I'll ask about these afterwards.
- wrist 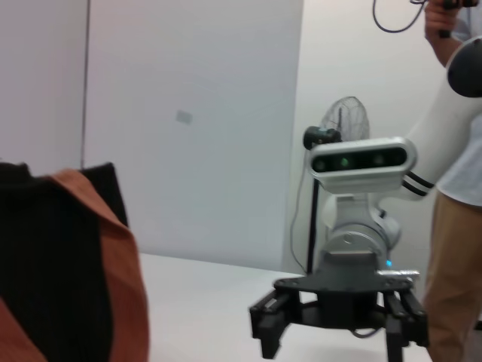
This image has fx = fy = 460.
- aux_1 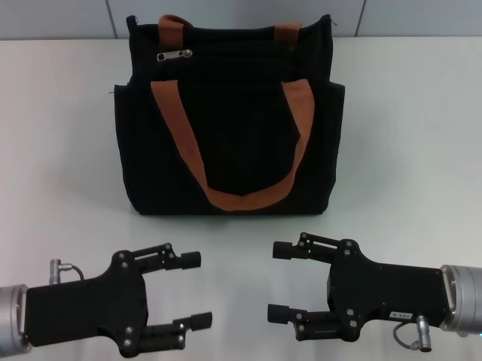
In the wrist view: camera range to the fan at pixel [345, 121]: 214 centimeters
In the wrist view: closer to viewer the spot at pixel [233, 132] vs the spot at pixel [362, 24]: the spot at pixel [233, 132]
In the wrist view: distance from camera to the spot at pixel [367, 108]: 212 centimeters
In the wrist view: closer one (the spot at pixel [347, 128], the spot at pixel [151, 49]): the spot at pixel [151, 49]
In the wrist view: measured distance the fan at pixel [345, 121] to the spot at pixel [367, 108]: 11 centimeters
